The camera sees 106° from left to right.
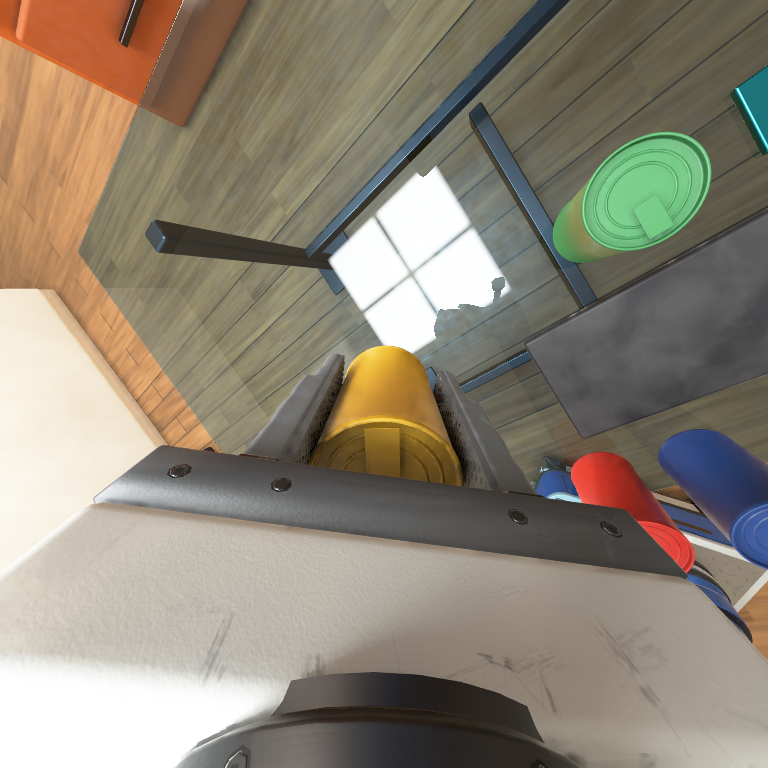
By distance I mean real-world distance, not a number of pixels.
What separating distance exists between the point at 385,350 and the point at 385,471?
10.8cm

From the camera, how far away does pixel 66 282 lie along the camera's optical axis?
1829 millimetres

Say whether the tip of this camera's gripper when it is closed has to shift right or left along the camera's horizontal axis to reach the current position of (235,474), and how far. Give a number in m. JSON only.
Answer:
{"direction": "left", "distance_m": 0.040}

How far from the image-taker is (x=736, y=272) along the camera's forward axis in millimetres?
261

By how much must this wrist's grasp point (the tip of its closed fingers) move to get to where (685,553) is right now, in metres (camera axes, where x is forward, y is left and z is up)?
(0.044, -0.259, -0.152)

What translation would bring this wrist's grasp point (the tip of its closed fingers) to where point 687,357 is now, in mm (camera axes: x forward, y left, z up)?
(82, -301, 22)

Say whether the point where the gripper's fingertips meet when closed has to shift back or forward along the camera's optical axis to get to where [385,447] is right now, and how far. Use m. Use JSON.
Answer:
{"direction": "back", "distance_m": 0.091}

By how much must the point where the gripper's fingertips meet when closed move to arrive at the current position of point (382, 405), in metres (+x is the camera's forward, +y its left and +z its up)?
(-0.085, 0.005, -0.013)

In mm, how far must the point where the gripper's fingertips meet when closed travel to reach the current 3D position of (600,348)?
256

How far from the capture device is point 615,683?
0.043 metres

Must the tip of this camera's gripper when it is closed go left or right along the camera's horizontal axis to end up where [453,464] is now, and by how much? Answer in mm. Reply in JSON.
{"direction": "right", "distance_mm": 25}

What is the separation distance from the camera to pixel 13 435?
1458 millimetres

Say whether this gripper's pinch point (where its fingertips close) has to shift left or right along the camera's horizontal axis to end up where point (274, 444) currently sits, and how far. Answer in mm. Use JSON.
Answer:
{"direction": "left", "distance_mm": 41}

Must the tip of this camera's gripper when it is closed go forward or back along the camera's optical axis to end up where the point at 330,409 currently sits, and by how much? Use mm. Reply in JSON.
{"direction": "back", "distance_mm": 42}

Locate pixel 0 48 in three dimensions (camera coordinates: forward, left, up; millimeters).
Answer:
(1444, 1913, 1674)

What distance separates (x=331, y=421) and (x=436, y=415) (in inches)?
1.95

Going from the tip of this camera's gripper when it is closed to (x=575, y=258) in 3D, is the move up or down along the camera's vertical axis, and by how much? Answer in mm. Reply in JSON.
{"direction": "up", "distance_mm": 123}

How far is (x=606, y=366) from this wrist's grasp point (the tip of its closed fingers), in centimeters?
26.4

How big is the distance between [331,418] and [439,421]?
51 millimetres

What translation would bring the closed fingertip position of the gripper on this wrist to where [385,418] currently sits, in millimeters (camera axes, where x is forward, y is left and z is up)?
(-98, 3, -17)
